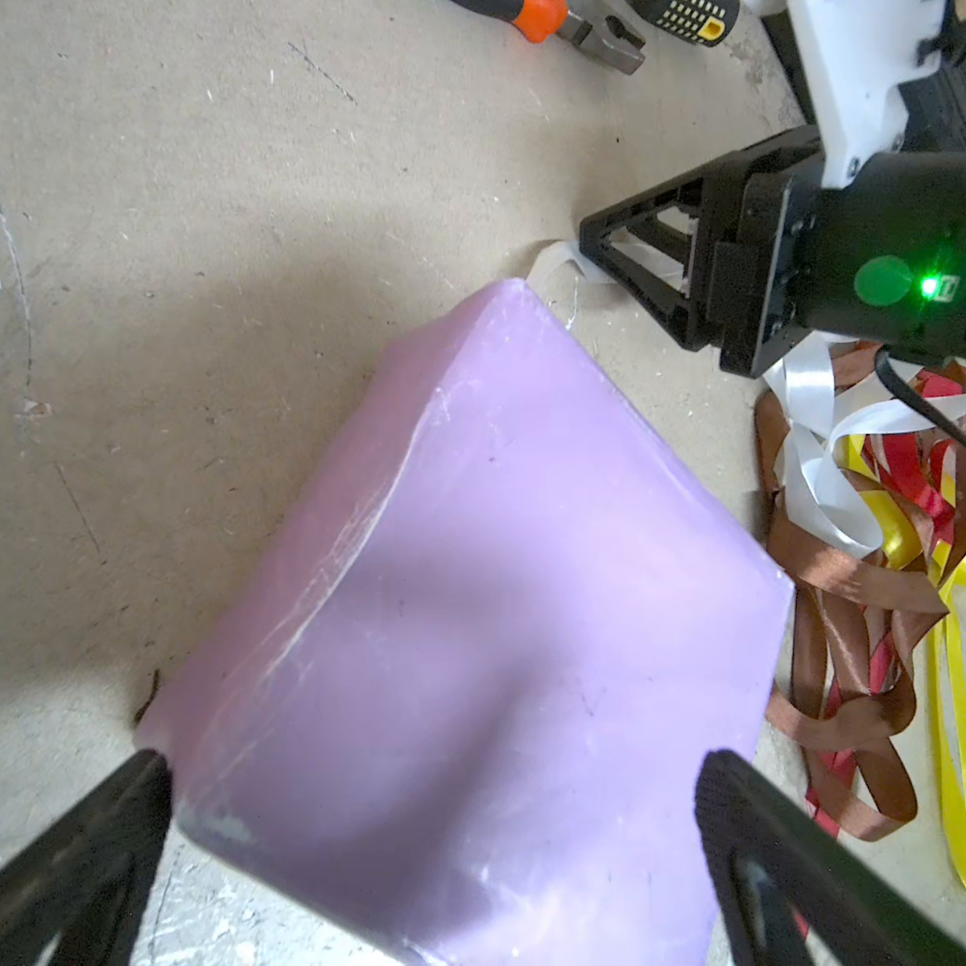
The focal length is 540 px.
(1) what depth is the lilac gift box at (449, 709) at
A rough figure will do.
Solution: approximately 111 millimeters
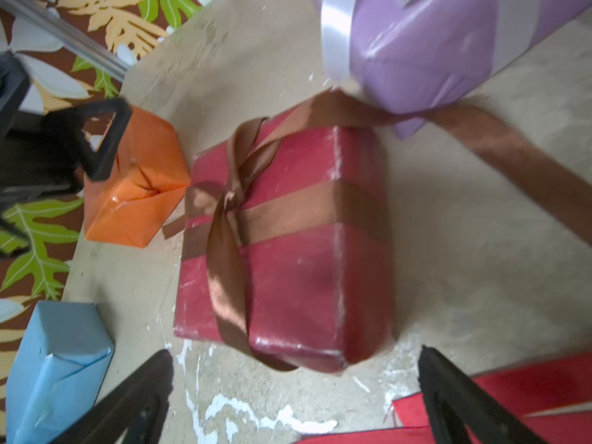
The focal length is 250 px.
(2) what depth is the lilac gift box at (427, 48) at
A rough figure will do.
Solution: approximately 125 millimeters
